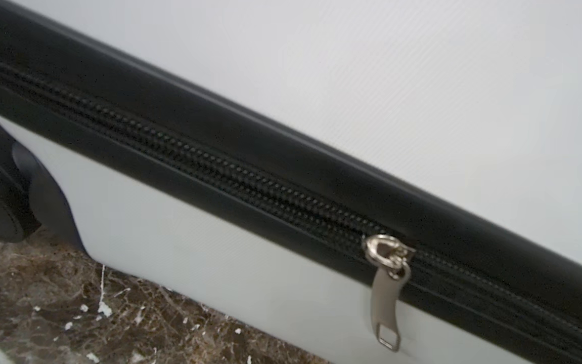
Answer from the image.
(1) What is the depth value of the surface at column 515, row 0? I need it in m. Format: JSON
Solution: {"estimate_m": 0.066}
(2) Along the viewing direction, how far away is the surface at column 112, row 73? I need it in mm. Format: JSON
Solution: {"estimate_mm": 98}
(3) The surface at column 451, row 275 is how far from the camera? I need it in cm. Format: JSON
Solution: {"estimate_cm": 9.5}
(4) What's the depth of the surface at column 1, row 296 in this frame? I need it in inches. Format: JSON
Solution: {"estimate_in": 8.6}
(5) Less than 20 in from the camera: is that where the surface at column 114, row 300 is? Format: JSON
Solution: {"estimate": true}
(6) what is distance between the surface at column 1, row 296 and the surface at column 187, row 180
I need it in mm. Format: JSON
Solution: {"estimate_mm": 173}
